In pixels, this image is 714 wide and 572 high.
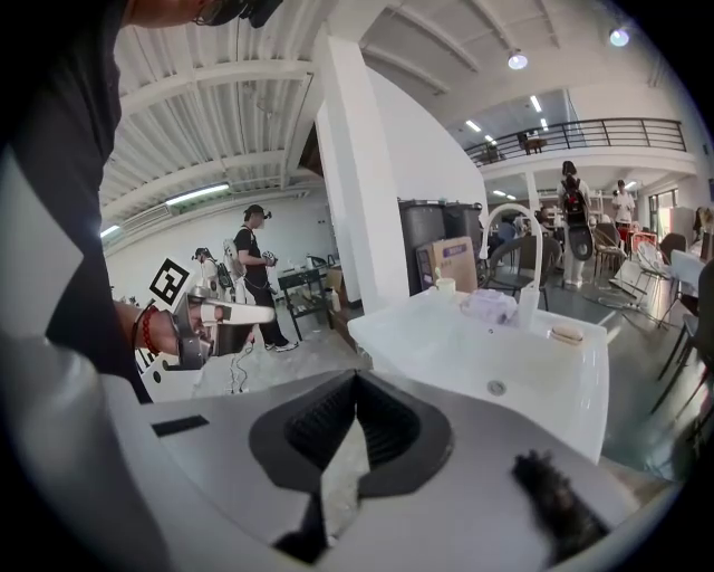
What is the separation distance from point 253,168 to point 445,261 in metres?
3.650

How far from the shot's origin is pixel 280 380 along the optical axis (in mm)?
1395

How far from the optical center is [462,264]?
1271 mm

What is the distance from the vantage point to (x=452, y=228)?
1.674 meters

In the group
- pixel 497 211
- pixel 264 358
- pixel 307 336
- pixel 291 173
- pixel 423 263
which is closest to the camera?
pixel 497 211

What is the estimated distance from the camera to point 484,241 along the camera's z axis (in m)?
0.490

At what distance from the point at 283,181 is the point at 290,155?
96.1cm

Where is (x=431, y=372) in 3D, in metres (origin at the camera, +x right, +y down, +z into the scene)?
(0.159, 0.191, 0.332)

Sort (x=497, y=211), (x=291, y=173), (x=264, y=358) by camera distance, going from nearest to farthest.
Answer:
(x=497, y=211), (x=264, y=358), (x=291, y=173)

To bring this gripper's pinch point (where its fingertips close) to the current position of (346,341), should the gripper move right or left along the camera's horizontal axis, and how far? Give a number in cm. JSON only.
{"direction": "left", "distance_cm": 14.1}

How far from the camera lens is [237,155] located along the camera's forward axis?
196.8 centimetres

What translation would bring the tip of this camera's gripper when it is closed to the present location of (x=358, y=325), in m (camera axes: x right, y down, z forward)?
(0.005, 0.086, 0.476)

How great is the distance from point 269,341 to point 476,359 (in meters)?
2.207

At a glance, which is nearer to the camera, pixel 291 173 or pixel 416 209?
pixel 416 209

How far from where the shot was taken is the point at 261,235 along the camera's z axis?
360.3cm

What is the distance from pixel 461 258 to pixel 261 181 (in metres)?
4.255

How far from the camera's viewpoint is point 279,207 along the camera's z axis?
12.118 ft

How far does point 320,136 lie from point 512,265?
12.315 feet

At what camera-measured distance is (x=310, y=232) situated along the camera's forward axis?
4.142 meters

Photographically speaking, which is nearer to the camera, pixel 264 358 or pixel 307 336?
pixel 264 358

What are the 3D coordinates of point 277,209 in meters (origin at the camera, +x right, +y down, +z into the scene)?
(-2.014, -1.882, 3.680)

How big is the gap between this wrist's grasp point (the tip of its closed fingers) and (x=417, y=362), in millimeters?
330

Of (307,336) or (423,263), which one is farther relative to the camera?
(307,336)

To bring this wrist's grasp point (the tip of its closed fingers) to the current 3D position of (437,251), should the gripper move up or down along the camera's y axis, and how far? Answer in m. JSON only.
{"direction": "up", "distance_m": 0.292}

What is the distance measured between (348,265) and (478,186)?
12.032 feet

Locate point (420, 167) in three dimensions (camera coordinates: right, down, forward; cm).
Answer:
(88.5, -173.9, 207.8)

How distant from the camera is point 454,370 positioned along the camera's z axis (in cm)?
32.1
